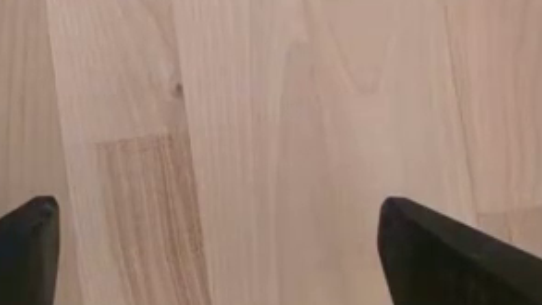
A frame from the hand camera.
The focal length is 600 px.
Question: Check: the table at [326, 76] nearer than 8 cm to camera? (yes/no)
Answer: no

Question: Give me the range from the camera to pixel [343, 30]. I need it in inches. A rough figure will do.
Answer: 8 in

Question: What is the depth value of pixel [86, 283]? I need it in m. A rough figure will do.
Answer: 0.20 m

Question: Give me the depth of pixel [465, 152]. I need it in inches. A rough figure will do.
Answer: 8 in

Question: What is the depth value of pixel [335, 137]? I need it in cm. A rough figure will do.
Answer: 21 cm

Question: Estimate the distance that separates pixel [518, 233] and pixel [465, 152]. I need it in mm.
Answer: 32 mm

